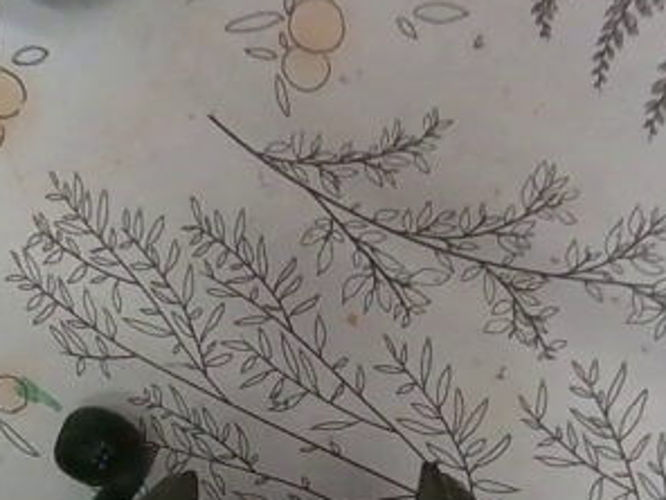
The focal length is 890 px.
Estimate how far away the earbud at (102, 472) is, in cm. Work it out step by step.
Physical span ≈ 1.6 cm
Edges: (72, 478), (149, 465)
Span in pixels = sqrt((149 - 72)^2 + (478 - 465)^2) = 78 px
Depth = focal length * physical span / span in pixels = 890 * 1.6 / 78 = 18.3 cm
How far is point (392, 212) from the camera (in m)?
0.164
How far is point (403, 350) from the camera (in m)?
0.169
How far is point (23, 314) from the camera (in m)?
0.176
